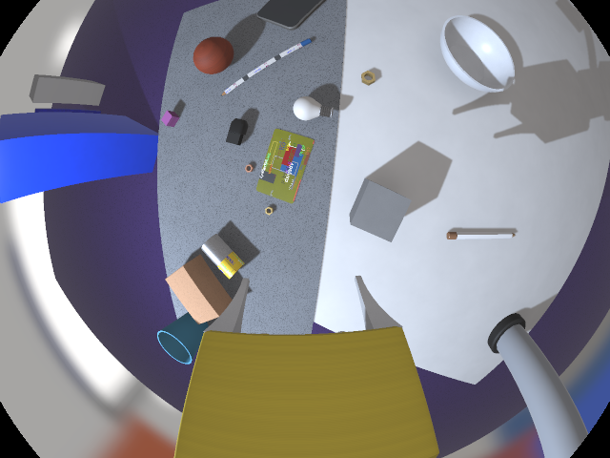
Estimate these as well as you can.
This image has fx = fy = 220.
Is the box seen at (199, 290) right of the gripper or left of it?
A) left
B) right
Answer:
A) left
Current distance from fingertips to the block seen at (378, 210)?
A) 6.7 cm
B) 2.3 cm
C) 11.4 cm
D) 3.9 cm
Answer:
C) 11.4 cm
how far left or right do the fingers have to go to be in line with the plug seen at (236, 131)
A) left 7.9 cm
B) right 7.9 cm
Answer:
A) left 7.9 cm
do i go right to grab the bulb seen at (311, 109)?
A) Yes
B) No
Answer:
A) Yes
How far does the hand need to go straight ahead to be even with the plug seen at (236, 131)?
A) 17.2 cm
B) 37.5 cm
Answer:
A) 17.2 cm
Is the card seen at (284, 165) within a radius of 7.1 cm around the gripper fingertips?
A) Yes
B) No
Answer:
B) No
